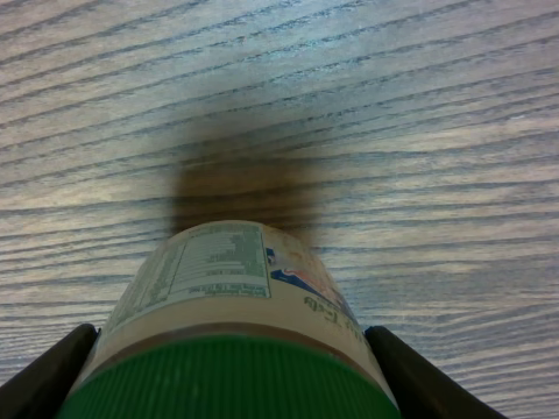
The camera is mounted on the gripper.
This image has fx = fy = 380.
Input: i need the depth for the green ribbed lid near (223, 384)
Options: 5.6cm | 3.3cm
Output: 5.6cm
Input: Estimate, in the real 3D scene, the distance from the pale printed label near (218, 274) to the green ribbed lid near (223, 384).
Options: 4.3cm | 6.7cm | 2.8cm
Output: 2.8cm
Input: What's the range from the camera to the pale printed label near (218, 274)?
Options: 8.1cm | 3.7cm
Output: 8.1cm
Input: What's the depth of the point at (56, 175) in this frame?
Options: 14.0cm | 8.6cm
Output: 14.0cm
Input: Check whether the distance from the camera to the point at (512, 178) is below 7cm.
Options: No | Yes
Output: No
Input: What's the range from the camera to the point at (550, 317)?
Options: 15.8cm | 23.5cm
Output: 15.8cm
